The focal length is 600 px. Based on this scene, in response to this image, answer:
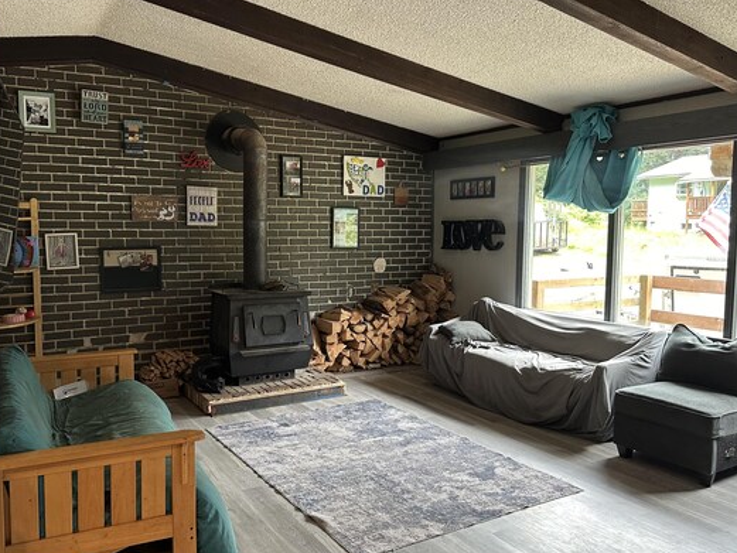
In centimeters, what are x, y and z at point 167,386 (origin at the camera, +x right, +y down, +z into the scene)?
(-169, 93, 502)

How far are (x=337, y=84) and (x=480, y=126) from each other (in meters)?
1.59

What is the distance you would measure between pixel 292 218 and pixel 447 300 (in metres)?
1.92

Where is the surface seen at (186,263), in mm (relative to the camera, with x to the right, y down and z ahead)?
(-1608, -112, 5246)

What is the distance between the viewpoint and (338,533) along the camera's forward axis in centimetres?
279

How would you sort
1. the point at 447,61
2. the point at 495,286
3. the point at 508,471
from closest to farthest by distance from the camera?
the point at 508,471 → the point at 447,61 → the point at 495,286

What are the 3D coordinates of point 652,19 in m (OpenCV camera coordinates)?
(1.43, -1.30, 3.09)

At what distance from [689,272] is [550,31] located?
211cm

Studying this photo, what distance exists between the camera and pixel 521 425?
448cm

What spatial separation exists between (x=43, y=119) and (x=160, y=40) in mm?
1129

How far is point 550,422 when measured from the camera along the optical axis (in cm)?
433

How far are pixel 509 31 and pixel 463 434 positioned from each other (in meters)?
2.62

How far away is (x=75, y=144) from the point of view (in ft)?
15.5

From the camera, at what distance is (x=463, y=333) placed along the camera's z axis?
17.4 ft

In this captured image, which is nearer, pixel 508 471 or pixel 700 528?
pixel 700 528

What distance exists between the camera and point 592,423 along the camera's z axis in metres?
4.04

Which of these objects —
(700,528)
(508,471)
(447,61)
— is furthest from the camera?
(447,61)

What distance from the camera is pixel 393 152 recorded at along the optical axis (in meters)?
6.41

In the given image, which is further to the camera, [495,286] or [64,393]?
[495,286]

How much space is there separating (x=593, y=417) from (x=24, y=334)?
13.9 feet

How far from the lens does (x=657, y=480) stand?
3.49m

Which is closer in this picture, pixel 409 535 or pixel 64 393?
pixel 409 535

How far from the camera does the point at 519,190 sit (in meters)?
5.71
